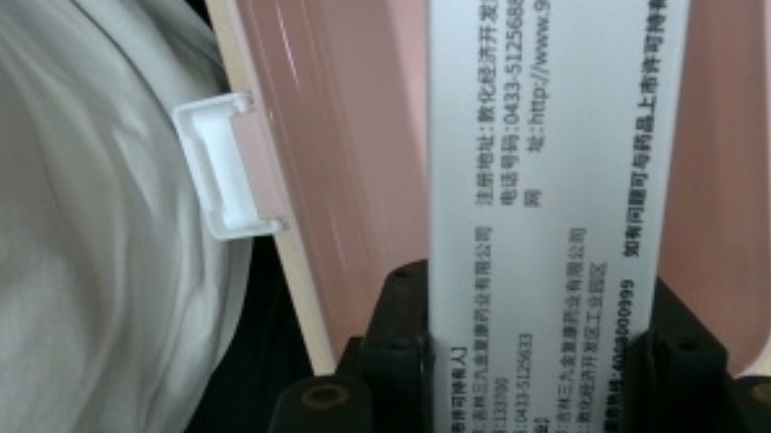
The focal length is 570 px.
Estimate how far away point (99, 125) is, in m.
0.275
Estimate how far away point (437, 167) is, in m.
0.073
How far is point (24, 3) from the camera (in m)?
0.263
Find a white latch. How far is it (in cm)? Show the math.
Pixel: (203, 120)
Endpoints: (210, 100), (246, 236)
Span in pixels = sqrt((246 - 210)^2 + (236 - 100)^2) = 141 px
Physical span: about 4.5 cm
Depth = focal length * physical span / span in pixels = 570 * 4.5 / 141 = 18.2 cm
